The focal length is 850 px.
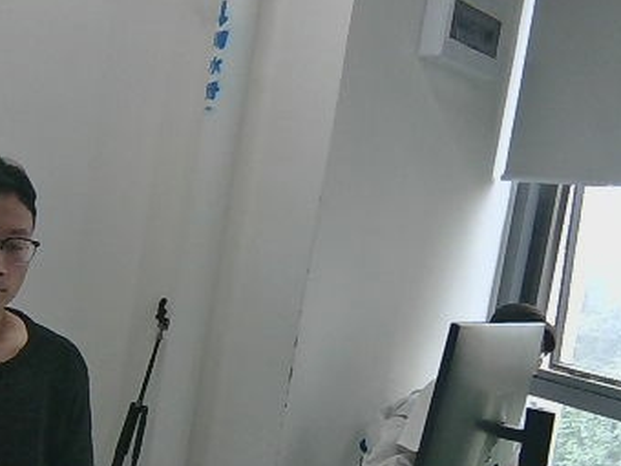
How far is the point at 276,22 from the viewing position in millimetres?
2541

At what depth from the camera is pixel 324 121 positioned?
2381 millimetres

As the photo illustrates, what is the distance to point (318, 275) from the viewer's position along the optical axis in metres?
2.383

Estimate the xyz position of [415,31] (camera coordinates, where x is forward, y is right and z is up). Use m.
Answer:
(2.568, 0.307, 0.585)

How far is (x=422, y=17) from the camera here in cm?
258.0

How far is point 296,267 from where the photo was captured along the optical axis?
2.385 m

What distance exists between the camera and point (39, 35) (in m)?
2.317

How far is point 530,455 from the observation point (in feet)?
3.251

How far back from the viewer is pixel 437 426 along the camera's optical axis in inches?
37.33

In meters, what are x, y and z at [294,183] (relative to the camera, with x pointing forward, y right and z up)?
(2.427, -0.044, 0.138)

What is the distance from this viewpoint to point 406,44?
254.7cm

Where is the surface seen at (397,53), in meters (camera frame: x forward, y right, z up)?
(2.520, 0.249, 0.512)
